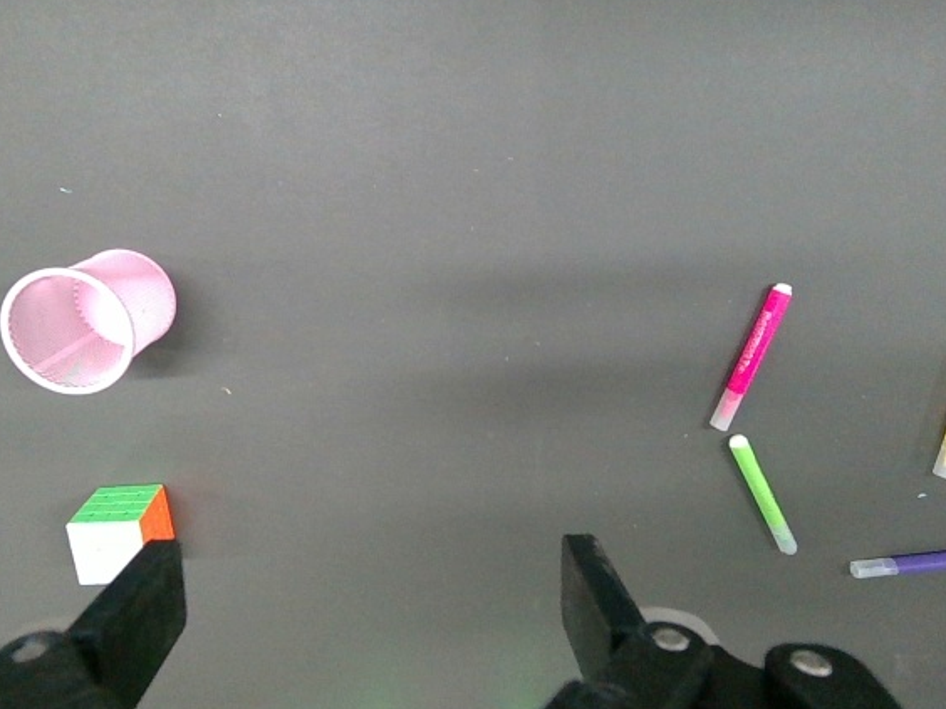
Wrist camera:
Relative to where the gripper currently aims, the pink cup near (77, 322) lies 0.26 metres to the left and 0.04 metres up.
